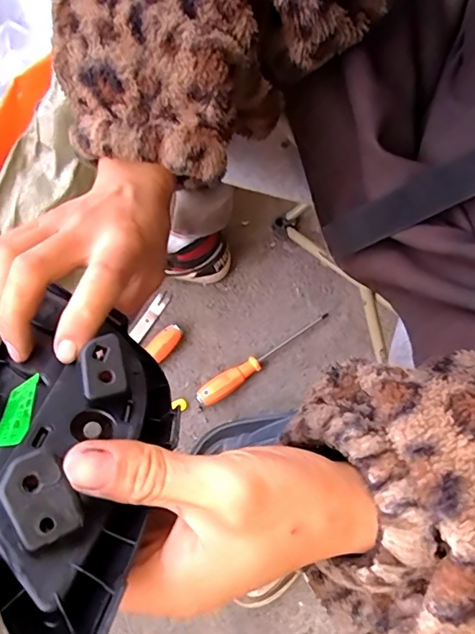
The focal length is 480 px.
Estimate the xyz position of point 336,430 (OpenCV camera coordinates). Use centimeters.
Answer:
(4.3, 5.1, 21.8)

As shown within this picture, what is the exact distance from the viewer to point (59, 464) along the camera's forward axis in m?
0.170

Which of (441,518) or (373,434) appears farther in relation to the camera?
(373,434)

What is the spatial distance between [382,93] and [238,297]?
484 millimetres

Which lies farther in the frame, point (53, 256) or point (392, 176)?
point (392, 176)

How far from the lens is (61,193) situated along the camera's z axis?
653mm

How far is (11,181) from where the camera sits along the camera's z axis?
63.9 cm

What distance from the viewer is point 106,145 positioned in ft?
1.026

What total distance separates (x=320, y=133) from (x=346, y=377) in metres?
0.267

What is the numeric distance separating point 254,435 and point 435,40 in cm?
49.8

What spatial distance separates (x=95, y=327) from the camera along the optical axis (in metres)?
0.237

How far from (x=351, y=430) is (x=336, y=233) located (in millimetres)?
246

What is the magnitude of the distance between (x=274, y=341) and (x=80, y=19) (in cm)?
57.6

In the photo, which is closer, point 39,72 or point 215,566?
point 215,566

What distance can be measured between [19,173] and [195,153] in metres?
0.439

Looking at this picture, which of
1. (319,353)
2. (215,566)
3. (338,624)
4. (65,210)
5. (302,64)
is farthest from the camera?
(319,353)

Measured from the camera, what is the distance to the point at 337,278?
85.2 cm

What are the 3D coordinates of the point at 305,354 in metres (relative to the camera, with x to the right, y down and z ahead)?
(0.109, 0.064, 0.816)

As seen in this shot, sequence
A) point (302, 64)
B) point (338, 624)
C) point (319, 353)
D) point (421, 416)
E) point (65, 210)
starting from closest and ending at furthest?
1. point (421, 416)
2. point (338, 624)
3. point (65, 210)
4. point (302, 64)
5. point (319, 353)

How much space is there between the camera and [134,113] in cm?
31.0

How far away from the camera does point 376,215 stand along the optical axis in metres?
0.406

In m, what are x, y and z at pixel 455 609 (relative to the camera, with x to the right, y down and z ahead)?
(0.078, 0.106, 0.176)

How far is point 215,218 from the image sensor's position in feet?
2.114
